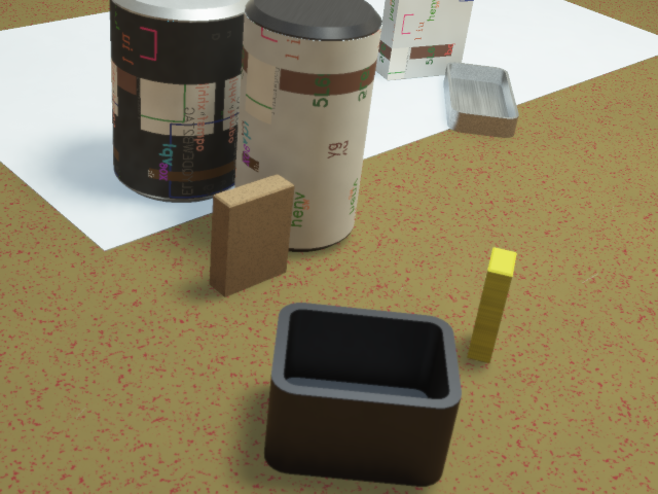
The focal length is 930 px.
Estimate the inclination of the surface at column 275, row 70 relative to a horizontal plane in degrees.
90 degrees.
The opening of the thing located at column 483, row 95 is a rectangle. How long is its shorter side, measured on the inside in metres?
0.04 meters.
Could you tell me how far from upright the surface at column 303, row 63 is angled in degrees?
0 degrees.
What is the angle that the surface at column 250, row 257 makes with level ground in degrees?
90 degrees.
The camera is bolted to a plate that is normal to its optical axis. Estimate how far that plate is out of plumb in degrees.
33 degrees.
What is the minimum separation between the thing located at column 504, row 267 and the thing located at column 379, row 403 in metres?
0.03 meters.
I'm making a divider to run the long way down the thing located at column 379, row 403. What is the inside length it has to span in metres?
0.06 meters.
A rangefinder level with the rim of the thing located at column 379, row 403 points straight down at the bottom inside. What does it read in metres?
0.04 meters.
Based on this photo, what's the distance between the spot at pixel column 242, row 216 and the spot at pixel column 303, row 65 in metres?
0.07 meters.
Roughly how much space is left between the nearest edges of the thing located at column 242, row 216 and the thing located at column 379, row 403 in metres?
0.06 meters.
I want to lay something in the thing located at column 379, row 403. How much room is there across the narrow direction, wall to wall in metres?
0.05 meters.
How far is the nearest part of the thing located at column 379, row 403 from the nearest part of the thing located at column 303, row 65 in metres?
0.09 meters.
